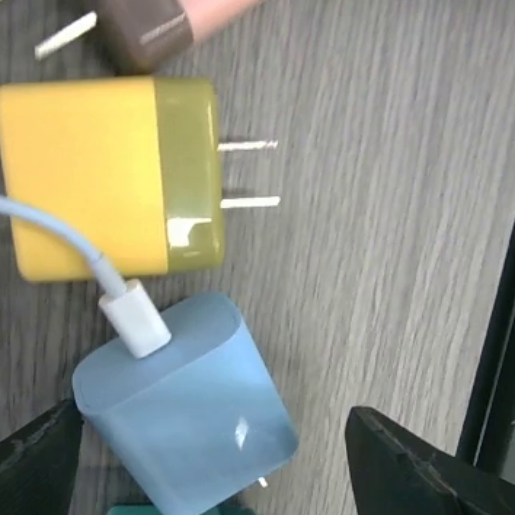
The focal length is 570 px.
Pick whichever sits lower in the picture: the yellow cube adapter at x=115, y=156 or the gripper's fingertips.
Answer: In the picture, the gripper's fingertips appear lower than the yellow cube adapter at x=115, y=156.
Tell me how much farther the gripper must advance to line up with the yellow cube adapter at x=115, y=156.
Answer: Close to 23 millimetres.
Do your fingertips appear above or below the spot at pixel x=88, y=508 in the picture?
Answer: In the picture, the fingertips are above the spot at pixel x=88, y=508.
